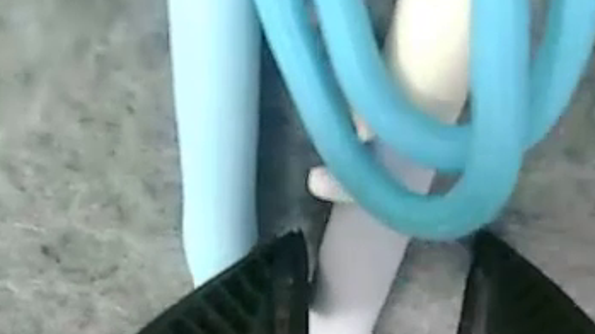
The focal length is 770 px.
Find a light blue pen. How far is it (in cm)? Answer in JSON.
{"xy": [212, 14], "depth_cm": 9.4}
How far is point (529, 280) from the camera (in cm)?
11.0
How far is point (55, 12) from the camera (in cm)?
10.2
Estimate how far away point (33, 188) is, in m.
0.12
